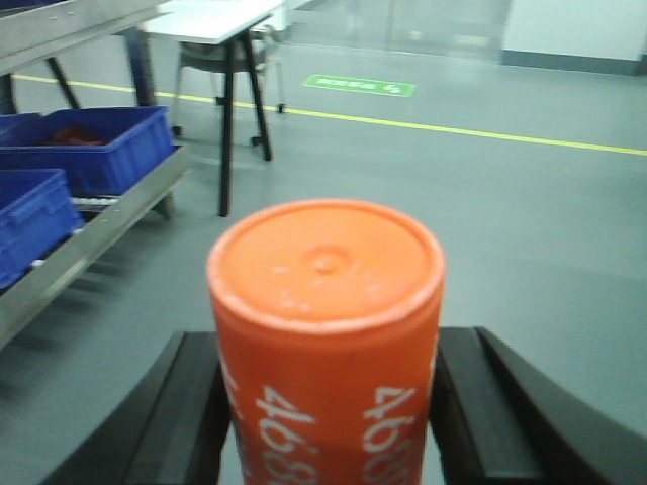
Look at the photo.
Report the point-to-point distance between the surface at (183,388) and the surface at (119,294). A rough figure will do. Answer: Around 1.7 metres.
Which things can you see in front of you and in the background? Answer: I can see an orange cylindrical object with white digits on it, dark gripper fingers, blue bins, a metal conveyor or rack, a white-topped table, a chair and a marked floor.
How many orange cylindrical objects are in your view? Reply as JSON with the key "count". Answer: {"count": 1}
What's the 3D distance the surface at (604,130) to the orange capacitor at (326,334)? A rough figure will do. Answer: About 3.3 metres, straight-line.
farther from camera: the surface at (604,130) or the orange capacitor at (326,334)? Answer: The more distant is the surface at (604,130).
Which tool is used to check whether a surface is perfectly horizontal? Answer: A spirit level
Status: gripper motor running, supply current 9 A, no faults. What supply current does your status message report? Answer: The reported supply current is 9 A.
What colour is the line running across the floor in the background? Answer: The line across the floor is yellow.
